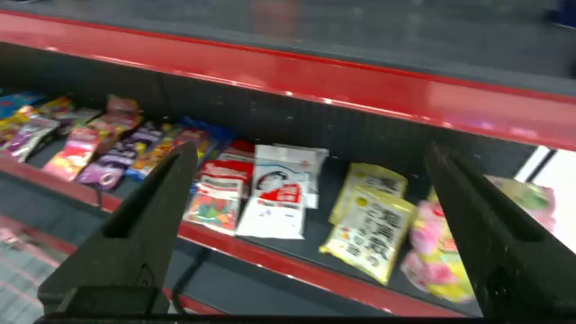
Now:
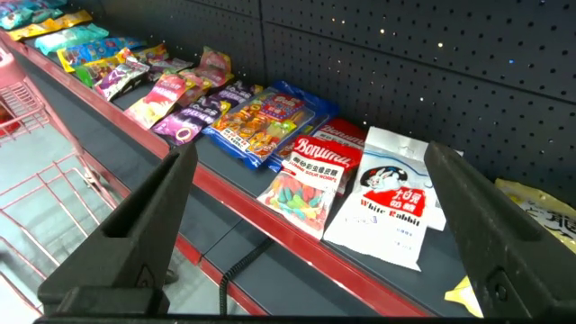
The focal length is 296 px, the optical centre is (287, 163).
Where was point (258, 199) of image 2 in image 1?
[182, 218]
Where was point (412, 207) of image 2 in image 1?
[292, 197]
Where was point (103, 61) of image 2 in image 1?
[3, 123]
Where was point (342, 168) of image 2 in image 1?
[241, 180]
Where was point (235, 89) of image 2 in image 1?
[146, 129]
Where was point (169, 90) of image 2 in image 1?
[84, 141]
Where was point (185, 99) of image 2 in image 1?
[103, 147]
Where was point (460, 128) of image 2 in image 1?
[319, 133]
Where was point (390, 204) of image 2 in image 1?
[277, 199]
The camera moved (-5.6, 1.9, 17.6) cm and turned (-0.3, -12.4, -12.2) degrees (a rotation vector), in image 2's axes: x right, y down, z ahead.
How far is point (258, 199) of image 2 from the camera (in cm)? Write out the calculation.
Match in image 1: (182, 218)
Lens distortion: small
Corrected for the turn = (182, 218) rotated by (0.3, 12.4, 12.2) degrees = (241, 198)
Shift in x = 241 - 258 = -17 px
Pixels from centre = 241 - 287 = -46 px
Depth = (focal length × move right - pixels from centre × move ahead) / shift = (296 × (-5.6) - (-46) × 17.6) / (-17) = (-1657.6 - (-809.6)) / (-17) = -848 / (-17) = 49.9 cm
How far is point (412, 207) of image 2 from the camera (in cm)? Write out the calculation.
Match in image 1: (292, 197)
Lens distortion: small
Corrected for the turn = (292, 197) rotated by (0.3, 12.4, 12.2) degrees = (349, 203)
Shift in x = 349 - 412 = -63 px
Pixels from centre = 349 - 287 = 62 px
Depth = (focal length × move right - pixels from centre × move ahead) / shift = (296 × (-5.6) - 62 × 17.6) / (-63) = (-1657.6 - 1091.2) / (-63) = -2748.8 / (-63) = 43.6 cm
